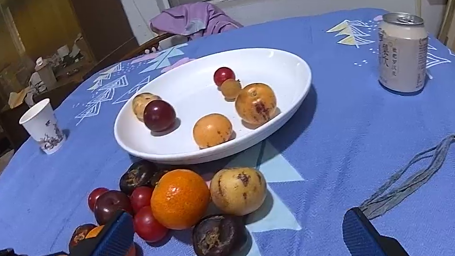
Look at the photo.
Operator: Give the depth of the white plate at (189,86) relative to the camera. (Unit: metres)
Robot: 0.405 m
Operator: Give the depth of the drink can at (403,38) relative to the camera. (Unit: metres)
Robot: 0.232 m
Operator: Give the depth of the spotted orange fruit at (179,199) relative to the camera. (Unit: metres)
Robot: 0.176 m
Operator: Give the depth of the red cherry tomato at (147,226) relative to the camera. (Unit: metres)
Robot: 0.192 m
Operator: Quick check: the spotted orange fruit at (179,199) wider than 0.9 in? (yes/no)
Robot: yes
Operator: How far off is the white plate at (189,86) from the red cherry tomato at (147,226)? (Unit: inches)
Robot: 10.3 in
